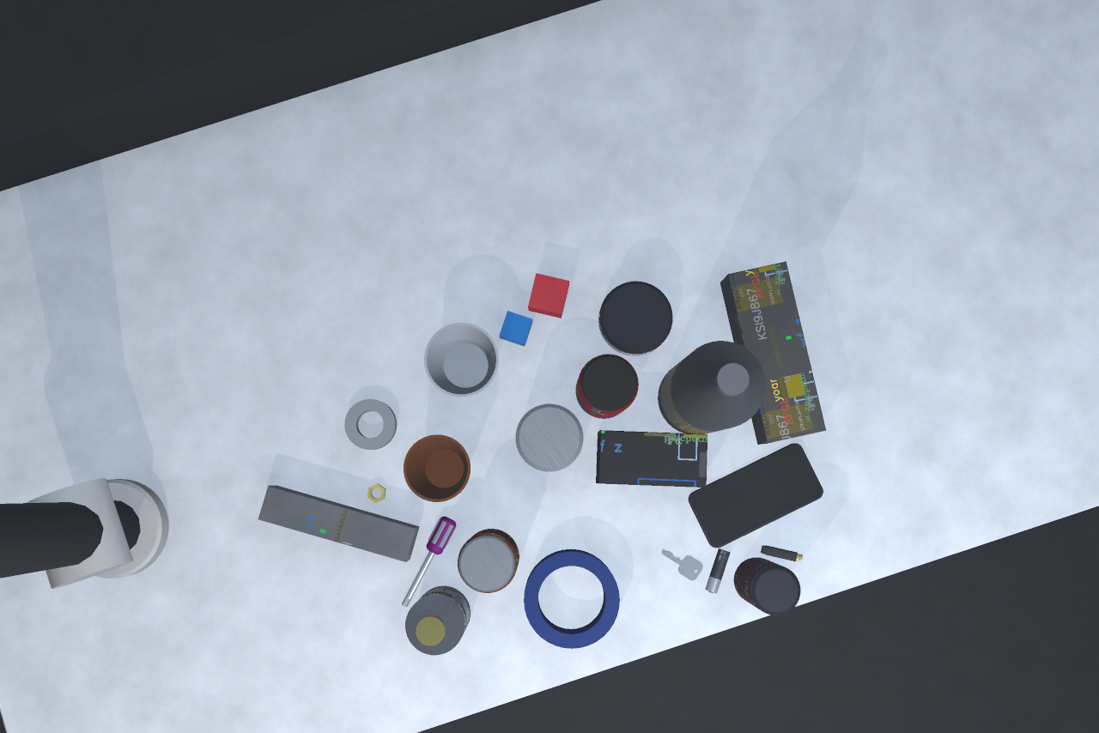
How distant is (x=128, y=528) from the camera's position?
4.710 feet

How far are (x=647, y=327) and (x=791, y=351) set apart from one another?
0.165 meters

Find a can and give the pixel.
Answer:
(549, 438)

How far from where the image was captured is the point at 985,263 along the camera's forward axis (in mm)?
1539

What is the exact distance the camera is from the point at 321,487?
59.67 inches

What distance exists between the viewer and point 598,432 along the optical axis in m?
1.508

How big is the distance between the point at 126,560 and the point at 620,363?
56.1 centimetres

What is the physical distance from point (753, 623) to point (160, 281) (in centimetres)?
132.1

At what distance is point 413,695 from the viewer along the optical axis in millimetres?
1497

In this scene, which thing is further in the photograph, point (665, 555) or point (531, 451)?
point (665, 555)

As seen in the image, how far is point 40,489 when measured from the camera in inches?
59.62

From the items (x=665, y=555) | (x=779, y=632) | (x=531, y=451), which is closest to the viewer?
(x=531, y=451)

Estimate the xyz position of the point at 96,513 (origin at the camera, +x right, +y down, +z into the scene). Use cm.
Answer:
(-47.1, 15.3, 135.0)

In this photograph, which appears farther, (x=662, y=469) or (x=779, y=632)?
(x=779, y=632)

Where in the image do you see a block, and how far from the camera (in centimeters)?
[549, 295], 149.4 centimeters

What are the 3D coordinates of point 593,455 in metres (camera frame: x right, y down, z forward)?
(0.052, 0.104, 1.519)

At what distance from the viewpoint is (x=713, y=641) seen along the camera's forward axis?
7.808 ft

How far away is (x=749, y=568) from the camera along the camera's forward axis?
1.434 m

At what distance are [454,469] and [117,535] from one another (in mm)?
379
